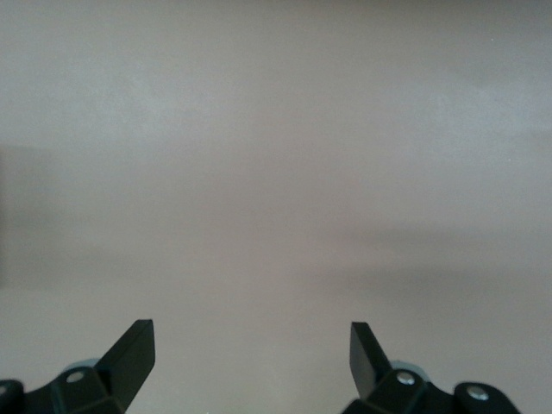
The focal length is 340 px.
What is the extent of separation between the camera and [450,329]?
1.973ft

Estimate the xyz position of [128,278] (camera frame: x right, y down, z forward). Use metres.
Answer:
(-0.266, 0.124, 0.588)

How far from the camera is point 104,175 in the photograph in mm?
559

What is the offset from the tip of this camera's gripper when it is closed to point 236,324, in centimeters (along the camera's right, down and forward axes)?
(-6.4, 15.0, 43.8)

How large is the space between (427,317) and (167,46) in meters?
0.640

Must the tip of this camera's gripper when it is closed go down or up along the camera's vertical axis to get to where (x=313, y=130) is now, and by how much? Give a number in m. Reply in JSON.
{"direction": "up", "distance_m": 0.187}

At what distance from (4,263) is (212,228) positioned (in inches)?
14.82

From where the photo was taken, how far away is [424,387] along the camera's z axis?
10.0 centimetres

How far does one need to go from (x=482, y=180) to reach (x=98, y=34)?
0.670m

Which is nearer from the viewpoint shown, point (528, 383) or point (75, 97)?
point (75, 97)

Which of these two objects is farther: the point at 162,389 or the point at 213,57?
the point at 162,389

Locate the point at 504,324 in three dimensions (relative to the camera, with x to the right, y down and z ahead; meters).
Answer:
(0.412, 0.211, 0.600)

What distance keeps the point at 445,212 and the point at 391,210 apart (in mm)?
94

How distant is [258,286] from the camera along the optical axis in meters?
0.590

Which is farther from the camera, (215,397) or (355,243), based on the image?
(215,397)

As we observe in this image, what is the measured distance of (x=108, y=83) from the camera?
53.5cm

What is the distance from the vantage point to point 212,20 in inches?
20.45

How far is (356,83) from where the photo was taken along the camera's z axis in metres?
0.534

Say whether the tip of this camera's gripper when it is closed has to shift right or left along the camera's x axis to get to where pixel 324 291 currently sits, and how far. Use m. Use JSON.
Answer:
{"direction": "right", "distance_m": 0.093}

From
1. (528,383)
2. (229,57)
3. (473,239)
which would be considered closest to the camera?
(229,57)

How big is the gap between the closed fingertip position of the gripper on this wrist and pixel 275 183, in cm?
40.9

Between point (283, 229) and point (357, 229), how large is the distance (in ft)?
0.417

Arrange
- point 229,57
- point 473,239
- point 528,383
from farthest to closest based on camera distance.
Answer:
point 528,383, point 473,239, point 229,57

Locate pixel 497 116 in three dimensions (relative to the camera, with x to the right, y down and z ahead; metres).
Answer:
(0.359, -0.150, 0.542)

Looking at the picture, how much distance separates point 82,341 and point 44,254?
0.174 m

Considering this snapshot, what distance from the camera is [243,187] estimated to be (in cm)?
56.1

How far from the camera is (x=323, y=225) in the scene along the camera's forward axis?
572mm
